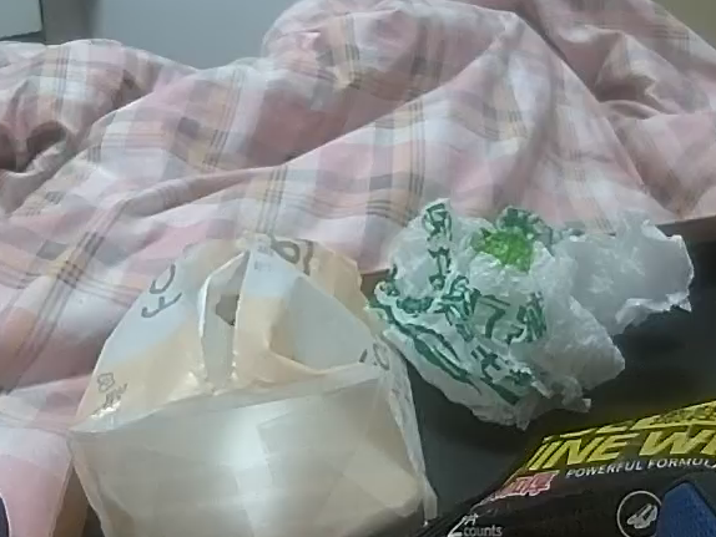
1. Poking the crumpled green-and-white plastic bag located at (502, 310) so it moves toward the image's vertical centre line: left or right side?
right
2. To shove the black-and-yellow wipes pack located at (639, 510) toward the middle of the image, which side of it do you press on, left or right?
right
3. Which edge of the image, left or right, should be trimmed inward to remove the white tissue pack located at (252, 447) while keeping the black-and-yellow wipes pack located at (639, 510)?
left
